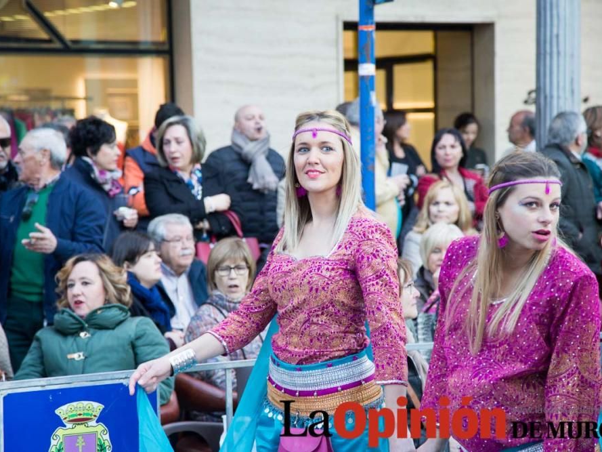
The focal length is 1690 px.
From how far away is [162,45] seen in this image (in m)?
17.0

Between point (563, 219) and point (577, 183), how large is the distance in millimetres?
779

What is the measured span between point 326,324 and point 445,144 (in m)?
7.85

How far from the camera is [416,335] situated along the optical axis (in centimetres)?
985

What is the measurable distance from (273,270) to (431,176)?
744 centimetres

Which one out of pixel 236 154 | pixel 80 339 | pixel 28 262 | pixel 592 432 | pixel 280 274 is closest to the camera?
pixel 592 432

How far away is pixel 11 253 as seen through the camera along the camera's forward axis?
34.0 ft

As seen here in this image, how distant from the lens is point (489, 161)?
1826cm

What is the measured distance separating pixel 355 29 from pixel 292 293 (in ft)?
41.6

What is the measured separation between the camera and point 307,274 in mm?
6045

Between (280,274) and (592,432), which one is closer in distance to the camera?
(592,432)

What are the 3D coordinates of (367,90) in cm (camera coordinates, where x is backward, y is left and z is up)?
(-839, -33, 67)

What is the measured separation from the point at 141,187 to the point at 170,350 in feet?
9.28

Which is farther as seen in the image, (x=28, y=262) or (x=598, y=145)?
(x=598, y=145)

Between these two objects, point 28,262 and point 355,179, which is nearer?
point 355,179

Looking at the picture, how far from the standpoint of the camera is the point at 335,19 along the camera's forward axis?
17.0 metres

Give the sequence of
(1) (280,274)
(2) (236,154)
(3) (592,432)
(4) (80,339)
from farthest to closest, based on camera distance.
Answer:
(2) (236,154)
(4) (80,339)
(1) (280,274)
(3) (592,432)

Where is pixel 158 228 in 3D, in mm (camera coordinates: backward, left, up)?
(-11032, 935, -18)

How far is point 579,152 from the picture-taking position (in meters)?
12.7

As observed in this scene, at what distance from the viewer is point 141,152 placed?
1247cm

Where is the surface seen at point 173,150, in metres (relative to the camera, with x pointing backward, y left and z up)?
(-11.59, 0.88, 0.52)

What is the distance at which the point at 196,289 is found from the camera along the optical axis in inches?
441

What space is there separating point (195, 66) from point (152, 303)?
20.8 feet
